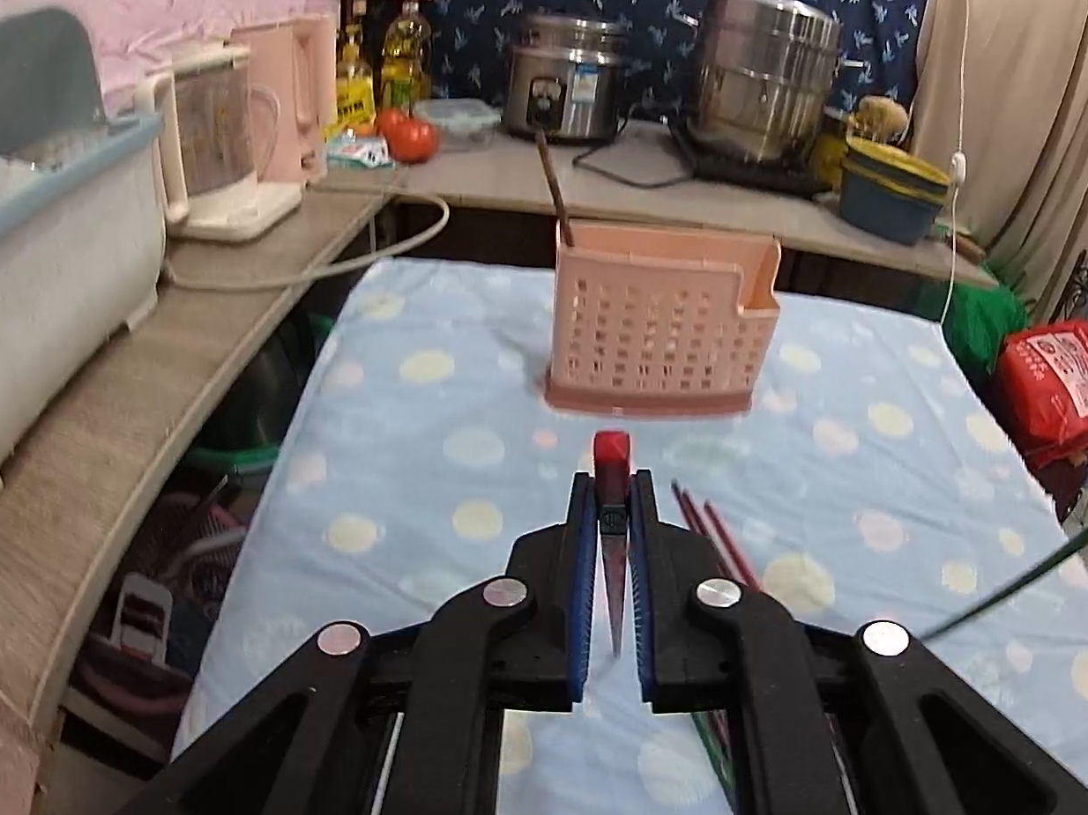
Would the red bag located at column 1070, row 383 get closer to the centre if the camera's view shifted right?
Answer:
Yes.
With pixel columns counted from the left edge, is the steel steamer pot located at column 766, row 75's column minus the centre column positive or negative?
Answer:
Positive.
To move the red bag located at column 1070, row 383 toward the frame edge it is already nearest, should the wrist yaw left or right?
Answer:
Left.
